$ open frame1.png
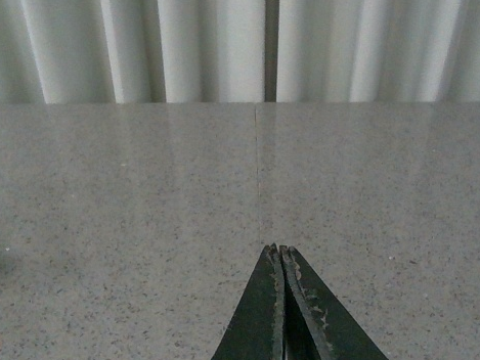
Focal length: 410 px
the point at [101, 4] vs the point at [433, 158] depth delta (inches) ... 3.4
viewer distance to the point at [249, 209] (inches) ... 16.1
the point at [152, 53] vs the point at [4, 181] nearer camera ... point at [4, 181]
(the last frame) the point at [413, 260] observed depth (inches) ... 13.6
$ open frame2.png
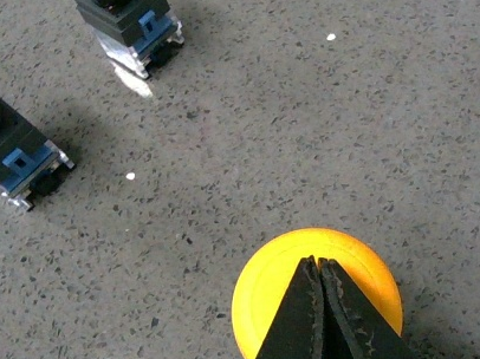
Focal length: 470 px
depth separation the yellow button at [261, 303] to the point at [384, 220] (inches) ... 3.5
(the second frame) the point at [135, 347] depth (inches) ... 7.3
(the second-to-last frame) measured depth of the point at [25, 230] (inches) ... 14.9
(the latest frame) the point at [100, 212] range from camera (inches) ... 8.5
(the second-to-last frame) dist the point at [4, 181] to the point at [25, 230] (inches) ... 4.3
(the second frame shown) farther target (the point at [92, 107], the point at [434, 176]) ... point at [92, 107]
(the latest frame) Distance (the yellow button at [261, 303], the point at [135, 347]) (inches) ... 4.0
